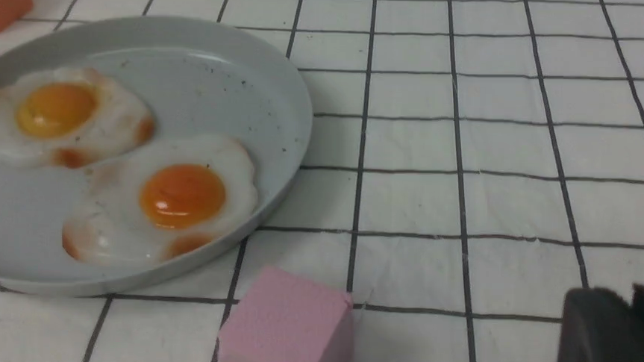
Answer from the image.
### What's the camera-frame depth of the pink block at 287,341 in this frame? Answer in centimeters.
22.2 centimeters.

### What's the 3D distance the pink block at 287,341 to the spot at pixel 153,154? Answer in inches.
5.5 inches.

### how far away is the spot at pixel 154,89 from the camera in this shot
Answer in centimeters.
37.3 centimeters.

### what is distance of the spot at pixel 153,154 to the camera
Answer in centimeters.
32.4 centimeters.

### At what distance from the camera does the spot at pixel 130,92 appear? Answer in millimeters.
367 millimeters.

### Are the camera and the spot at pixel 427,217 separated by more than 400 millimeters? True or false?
False.

